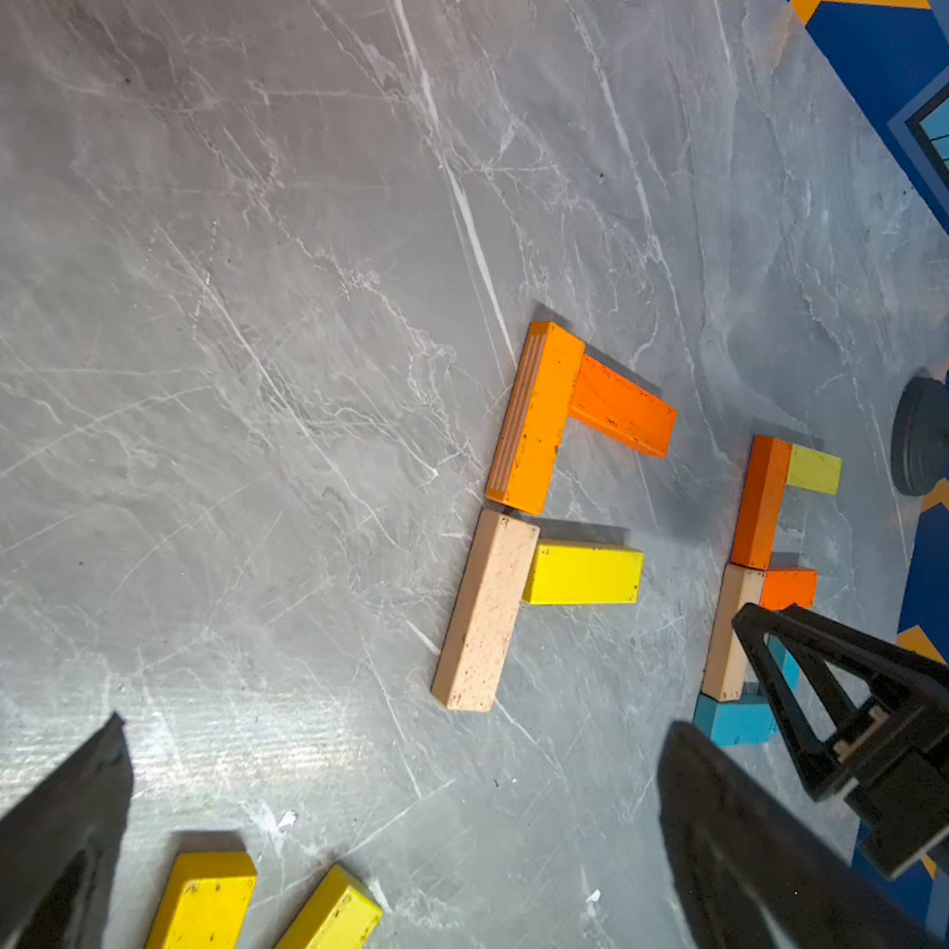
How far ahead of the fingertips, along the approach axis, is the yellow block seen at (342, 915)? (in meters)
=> 0.067 m
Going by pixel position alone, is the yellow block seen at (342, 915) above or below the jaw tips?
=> below
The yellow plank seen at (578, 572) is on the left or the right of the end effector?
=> right
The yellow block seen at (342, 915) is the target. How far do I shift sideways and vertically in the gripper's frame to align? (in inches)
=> 1.0 in left, 7.6 in down
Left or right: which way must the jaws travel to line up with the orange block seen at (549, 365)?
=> right
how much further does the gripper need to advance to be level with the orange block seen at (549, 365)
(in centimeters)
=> 20.1 cm
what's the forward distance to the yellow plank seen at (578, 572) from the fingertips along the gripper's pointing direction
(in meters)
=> 0.177 m
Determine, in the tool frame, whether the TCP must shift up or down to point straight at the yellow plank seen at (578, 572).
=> down
